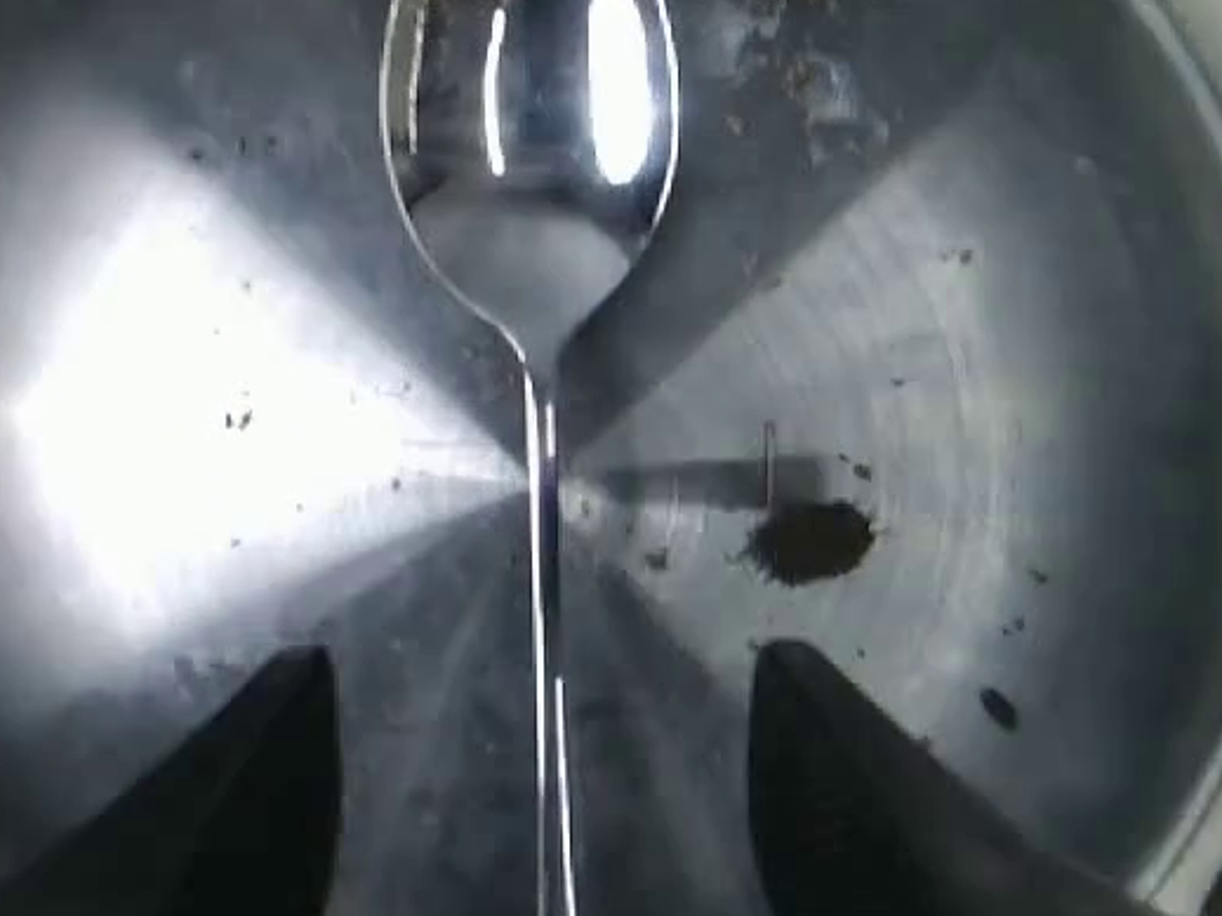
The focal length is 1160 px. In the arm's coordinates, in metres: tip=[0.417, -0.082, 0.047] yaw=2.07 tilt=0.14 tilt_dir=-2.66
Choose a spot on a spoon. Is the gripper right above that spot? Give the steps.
Spoon: pixel (528, 74)
Spot straight below the gripper: (537, 557)
Offset right in the picture ≈ -0.002 m
Offset up in the picture ≈ 0.068 m
Picture right, in the arm's axes = (cos(yaw), sin(yaw)) = (cos(2.07), sin(2.07)) = (-0.479, 0.878)
Picture up, in the arm's axes = (-sin(yaw), cos(yaw)) = (-0.878, -0.479)
Move = offset right × picture right + offset up × picture up = -0.002 × (-0.479, 0.878) + 0.068 × (-0.878, -0.479) = (-0.059, -0.034) m
New position = tip + move = (0.417, -0.082) + (-0.059, -0.034) = (0.358, -0.116) m
Length of the move = √((-0.059)² + (-0.034)²) = 0.068 m
Lined up (within 0.02 m)? 0.068 ≥ 0.02, so no
